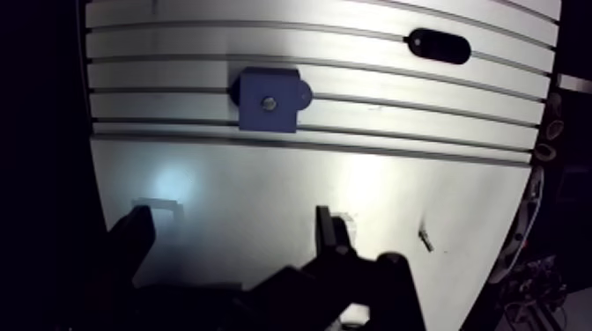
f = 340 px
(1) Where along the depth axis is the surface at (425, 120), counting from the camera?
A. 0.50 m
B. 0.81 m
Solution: A
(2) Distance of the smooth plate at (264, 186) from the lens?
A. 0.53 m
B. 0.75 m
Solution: A
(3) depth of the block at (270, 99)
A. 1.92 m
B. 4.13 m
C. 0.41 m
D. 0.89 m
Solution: C
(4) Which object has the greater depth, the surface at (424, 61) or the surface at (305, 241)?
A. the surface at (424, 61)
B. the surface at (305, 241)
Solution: B
